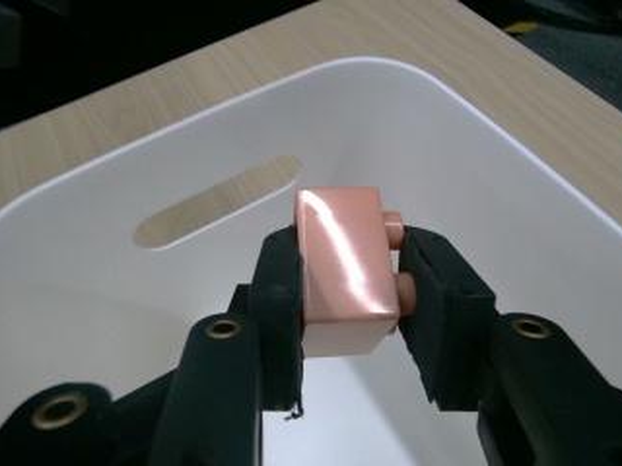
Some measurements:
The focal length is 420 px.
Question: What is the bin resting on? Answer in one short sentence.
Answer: The bin is on a light wood-grain surface.

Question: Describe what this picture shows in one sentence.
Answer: A black robotic gripper holds a shiny pinkish-orange toy brick over a white plastic bin that stands on a wood-grain surface.

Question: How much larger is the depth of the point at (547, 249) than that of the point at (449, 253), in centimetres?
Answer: Looks like 6.0 cm.

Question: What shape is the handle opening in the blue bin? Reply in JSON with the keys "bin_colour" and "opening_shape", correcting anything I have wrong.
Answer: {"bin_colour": "white, not blue", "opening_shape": "elongated slot with rounded ends"}

